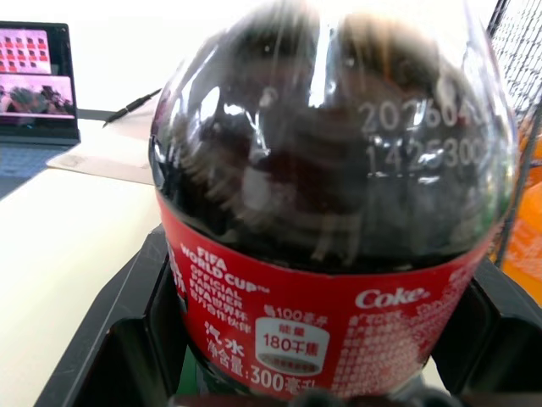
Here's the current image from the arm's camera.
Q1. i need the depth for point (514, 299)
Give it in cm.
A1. 6.1 centimetres

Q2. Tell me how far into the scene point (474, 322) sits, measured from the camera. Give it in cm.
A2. 6.2 centimetres

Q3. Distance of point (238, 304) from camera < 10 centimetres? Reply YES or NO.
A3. YES

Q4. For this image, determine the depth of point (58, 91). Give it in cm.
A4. 70.5 centimetres

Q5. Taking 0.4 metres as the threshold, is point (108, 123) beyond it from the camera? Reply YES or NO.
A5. YES

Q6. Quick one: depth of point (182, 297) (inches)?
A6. 2.4 inches

